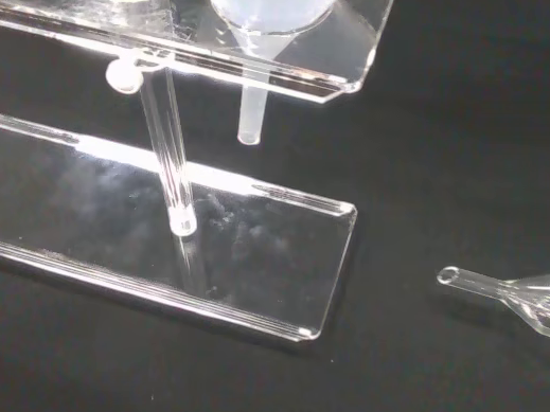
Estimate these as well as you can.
- Guess how far the point at (x=474, y=198) is from the lens. Tell me briefly.
- 42.3 cm.
- Estimate the distance between the camera and the point at (x=502, y=355). Tell me briefly.
- 36.1 cm from the camera.
- How far does the point at (x=268, y=357) lie from the point of view of this shot? Answer in a sentence.
- I'd say 35.9 cm.
- Is it the case that the point at (x=34, y=117) is closer to the camera than the point at (x=199, y=391)?
- nope
